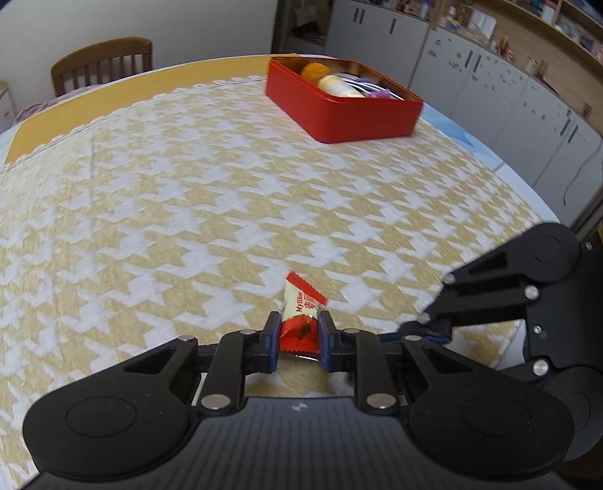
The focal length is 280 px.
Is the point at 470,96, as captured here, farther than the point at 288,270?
Yes

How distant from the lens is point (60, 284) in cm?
16.3

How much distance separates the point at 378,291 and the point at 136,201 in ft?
0.738

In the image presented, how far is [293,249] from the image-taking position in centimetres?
22.2

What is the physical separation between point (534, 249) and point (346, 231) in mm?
157

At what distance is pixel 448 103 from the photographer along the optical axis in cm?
168.9

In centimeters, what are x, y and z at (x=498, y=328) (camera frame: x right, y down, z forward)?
(17.9, 6.9, 20.0)

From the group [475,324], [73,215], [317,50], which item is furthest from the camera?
[317,50]

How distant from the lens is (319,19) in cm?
236.6

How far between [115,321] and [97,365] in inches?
1.36

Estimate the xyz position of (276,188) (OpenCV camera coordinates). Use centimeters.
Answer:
(-2.1, -6.0, 26.4)

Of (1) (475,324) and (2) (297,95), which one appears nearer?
(1) (475,324)

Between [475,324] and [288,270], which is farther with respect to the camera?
[288,270]

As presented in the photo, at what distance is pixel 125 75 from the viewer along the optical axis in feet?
2.594

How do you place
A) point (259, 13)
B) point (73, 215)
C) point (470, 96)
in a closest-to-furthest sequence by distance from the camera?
1. point (73, 215)
2. point (259, 13)
3. point (470, 96)

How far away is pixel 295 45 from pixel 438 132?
2.931 metres

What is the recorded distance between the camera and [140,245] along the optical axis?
0.657 ft

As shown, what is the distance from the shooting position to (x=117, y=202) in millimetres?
223

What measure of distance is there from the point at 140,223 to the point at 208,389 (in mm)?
196

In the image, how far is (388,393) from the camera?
0.061m

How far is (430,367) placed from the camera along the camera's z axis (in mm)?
73

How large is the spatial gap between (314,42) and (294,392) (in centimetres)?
314.4

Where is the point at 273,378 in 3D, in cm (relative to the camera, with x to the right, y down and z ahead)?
(-1.5, 7.7, 15.9)
